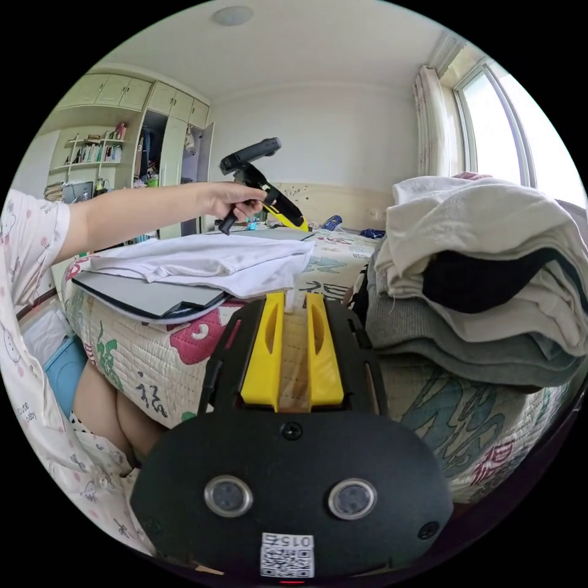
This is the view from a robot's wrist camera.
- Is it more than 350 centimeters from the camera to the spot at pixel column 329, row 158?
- nope
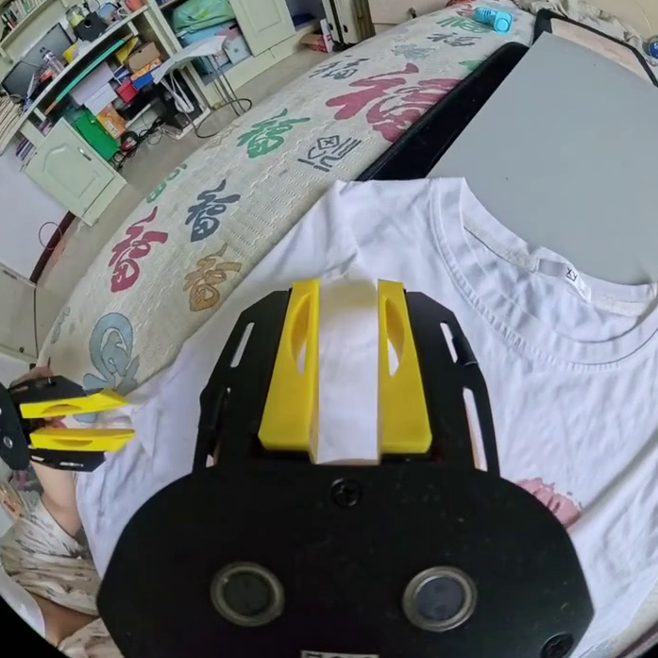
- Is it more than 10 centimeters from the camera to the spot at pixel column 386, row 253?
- yep
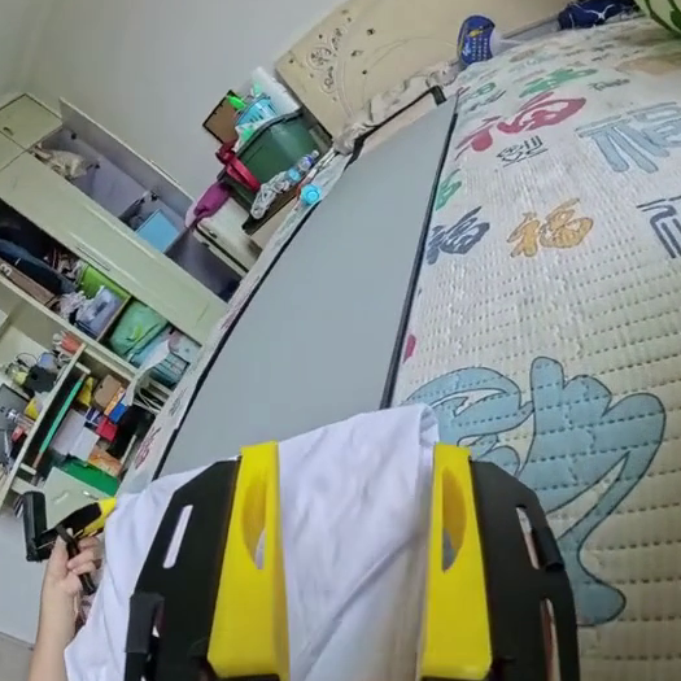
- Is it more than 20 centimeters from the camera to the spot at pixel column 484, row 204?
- yep
